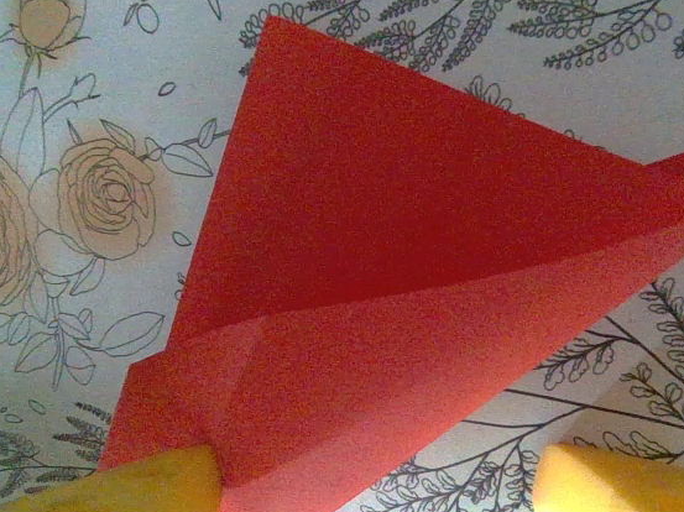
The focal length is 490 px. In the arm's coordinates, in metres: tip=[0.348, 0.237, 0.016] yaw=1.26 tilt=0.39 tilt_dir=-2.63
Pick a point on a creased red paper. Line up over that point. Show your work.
Creased red paper: pixel (406, 240)
Where the gripper would land: (384, 466)
Offset right in the picture ≈ 0.005 m
Offset up in the picture ≈ 0.045 m
Picture right, in the arm's axes = (cos(yaw), sin(yaw)) = (cos(1.26), sin(1.26)) = (0.306, 0.952)
Picture up, in the arm's axes = (-sin(yaw), cos(yaw)) = (-0.952, 0.306)
Move = offset right × picture right + offset up × picture up = 0.005 × (0.306, 0.952) + 0.045 × (-0.952, 0.306) = (-0.041, 0.019) m
Goal = tip + move = (0.348, 0.237) + (-0.041, 0.019) = (0.307, 0.256) m
Distance to move = √((-0.041)² + 0.019²) = 0.045 m
Lined up before the move (within 0.02 m)? 0.045 ≥ 0.02, so no
